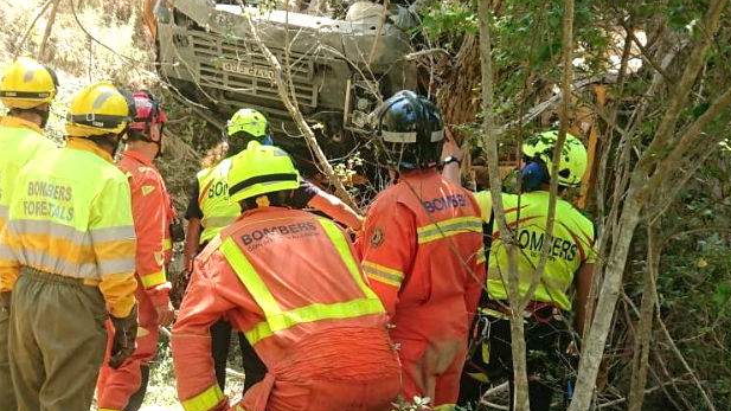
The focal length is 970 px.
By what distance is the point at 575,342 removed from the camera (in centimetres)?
404

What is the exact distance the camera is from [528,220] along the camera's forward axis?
4343 millimetres

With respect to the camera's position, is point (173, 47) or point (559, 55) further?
point (173, 47)

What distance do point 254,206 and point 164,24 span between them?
361cm

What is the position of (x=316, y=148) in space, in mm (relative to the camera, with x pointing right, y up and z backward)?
(-251, 293, -4974)

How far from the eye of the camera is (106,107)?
4.14 meters

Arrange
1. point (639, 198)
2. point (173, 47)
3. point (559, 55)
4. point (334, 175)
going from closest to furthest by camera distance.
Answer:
point (639, 198), point (559, 55), point (334, 175), point (173, 47)

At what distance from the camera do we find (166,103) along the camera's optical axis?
7.84m

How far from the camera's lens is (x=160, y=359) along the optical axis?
6.06 m

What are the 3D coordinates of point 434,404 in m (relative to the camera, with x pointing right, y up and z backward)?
(0.29, -0.86, -4.17)

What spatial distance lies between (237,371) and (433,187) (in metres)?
2.43

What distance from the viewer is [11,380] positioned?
426 cm

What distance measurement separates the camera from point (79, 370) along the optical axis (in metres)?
3.90

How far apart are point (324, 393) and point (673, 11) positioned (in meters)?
1.63

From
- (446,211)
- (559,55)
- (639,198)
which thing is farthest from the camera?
(446,211)

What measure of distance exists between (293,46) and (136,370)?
2.50 metres

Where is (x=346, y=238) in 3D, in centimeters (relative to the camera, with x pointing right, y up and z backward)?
(-7, -12, -360)

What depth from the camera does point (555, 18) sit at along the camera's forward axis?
322 centimetres

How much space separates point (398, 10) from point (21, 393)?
3.37 m

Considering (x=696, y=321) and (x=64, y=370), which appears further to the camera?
(x=696, y=321)

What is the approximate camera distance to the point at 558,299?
4.40 metres

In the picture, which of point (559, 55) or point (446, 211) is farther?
point (446, 211)

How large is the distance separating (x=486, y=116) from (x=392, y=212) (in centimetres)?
121
